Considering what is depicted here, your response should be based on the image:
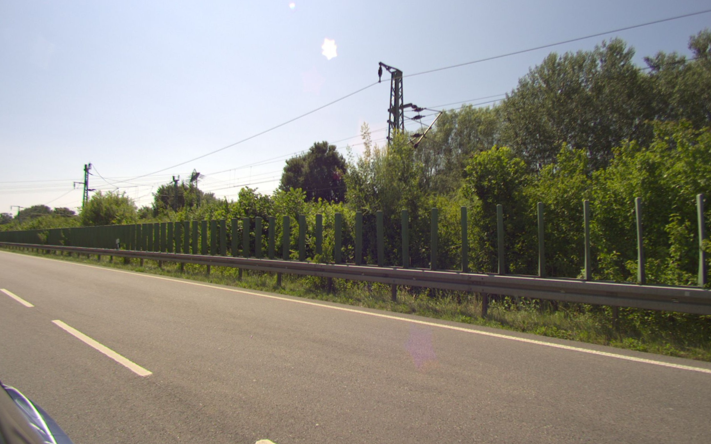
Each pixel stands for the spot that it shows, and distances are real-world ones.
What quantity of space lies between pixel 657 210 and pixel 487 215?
353cm

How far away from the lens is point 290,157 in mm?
57550

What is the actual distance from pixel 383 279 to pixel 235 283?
5.10 metres

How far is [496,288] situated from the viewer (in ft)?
21.4

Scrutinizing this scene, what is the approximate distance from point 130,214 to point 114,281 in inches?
825

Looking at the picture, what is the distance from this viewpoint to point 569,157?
942 centimetres

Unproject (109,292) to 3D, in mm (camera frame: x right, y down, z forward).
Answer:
(-6223, 1742, 9725)

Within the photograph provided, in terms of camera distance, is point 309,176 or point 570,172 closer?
point 570,172

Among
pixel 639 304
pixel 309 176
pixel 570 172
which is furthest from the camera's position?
pixel 309 176

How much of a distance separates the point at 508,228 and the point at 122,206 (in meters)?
30.2

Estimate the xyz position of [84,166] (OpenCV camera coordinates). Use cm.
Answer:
(-3877, -774, 5518)

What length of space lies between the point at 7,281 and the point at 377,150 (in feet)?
41.5

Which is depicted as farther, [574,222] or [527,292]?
[574,222]

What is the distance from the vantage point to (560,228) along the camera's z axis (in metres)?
8.71

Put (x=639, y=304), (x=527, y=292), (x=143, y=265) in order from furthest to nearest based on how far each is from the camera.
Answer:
(x=143, y=265)
(x=527, y=292)
(x=639, y=304)

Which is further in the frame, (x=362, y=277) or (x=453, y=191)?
(x=453, y=191)

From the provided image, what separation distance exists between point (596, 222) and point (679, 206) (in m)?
1.29

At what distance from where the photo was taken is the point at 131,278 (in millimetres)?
12963

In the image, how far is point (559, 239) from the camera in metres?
8.41

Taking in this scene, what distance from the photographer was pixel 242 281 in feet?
37.2

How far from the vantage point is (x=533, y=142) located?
123 feet

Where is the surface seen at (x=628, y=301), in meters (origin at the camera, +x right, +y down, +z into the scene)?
(3.73, 1.06, 5.38)

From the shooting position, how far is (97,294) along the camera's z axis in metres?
9.58
